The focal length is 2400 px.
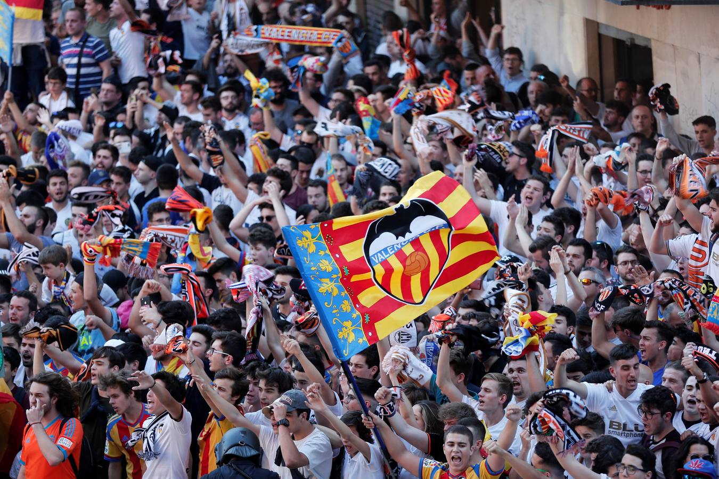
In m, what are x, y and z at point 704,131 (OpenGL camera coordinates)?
(3.30, 1.04, -22.91)

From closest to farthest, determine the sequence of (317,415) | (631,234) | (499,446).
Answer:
(499,446)
(317,415)
(631,234)

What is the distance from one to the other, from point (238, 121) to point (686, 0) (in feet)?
29.9

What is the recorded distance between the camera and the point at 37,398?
14.9 meters

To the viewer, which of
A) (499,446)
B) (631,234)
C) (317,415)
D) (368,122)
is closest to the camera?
(499,446)

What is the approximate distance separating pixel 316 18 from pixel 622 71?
779cm

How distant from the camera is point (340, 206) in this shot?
22.3 metres

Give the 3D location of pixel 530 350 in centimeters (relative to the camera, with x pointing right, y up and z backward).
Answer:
(105, -68, -1469)

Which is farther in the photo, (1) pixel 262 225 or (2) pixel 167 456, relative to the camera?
(1) pixel 262 225

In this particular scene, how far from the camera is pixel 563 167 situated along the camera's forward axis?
22.8 meters

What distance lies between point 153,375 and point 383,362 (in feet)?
4.88

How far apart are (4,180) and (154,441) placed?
9527mm

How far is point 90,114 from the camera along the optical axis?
31719 millimetres

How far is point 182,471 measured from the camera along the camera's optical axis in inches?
585

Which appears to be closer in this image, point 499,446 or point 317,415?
point 499,446

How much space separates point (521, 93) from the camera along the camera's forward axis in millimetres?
28828

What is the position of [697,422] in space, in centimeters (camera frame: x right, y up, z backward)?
(201, -109, -1422)

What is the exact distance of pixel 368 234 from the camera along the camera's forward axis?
15.1m

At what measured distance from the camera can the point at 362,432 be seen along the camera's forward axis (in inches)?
569

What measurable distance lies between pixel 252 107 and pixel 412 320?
48.0 ft

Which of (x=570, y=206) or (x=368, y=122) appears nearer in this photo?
(x=570, y=206)

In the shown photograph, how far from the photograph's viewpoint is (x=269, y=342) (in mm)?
17562

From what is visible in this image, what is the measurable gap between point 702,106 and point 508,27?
28.9ft
